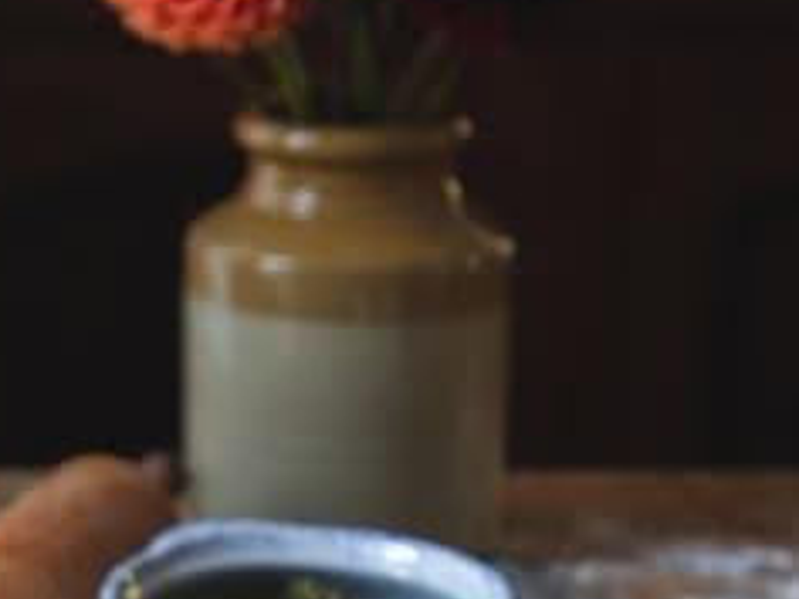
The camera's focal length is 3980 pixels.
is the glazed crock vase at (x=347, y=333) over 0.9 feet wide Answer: No.
